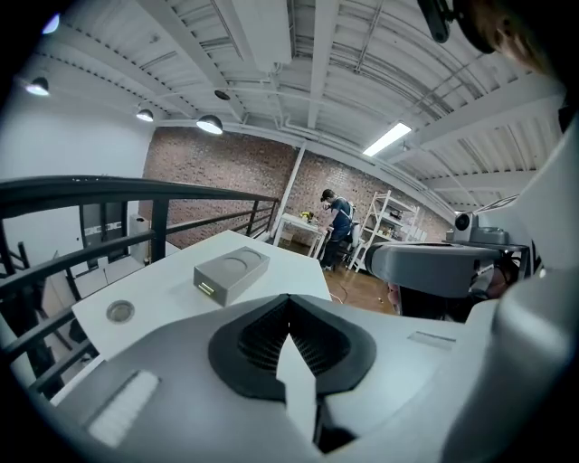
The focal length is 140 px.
For the spot at (380, 156) versus the box @ (231, 273), the deeper object is the spot at (380, 156).
Looking at the spot at (285, 260) and the spot at (388, 132), what sits nearer the lens is the spot at (285, 260).
The spot at (204, 288) has a depth from the camera of 0.30m.
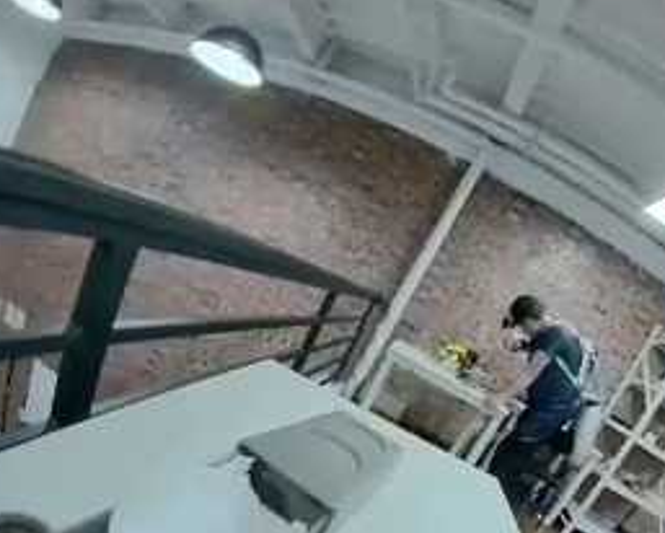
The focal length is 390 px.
For the box @ (314, 454) versus the spot at (583, 516), the deeper object is the spot at (583, 516).
Looking at the spot at (143, 306) and the spot at (492, 368), what sits nearer the lens is the spot at (492, 368).
The spot at (529, 309) has a depth from the camera of 2.12m.
